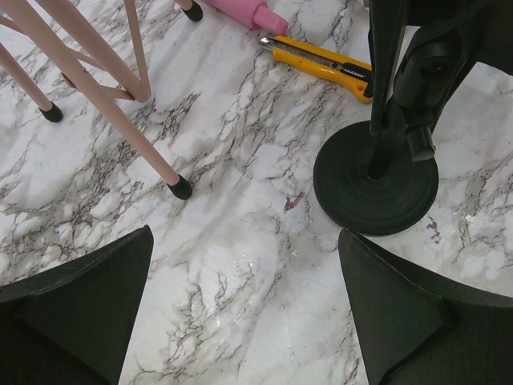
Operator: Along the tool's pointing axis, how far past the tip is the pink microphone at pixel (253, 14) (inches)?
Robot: 11.9
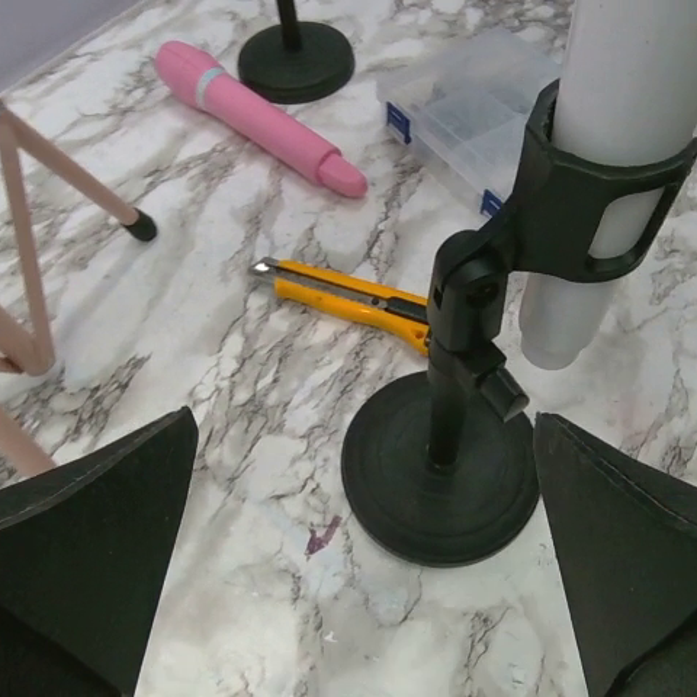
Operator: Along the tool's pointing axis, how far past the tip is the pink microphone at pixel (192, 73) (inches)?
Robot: 15.8
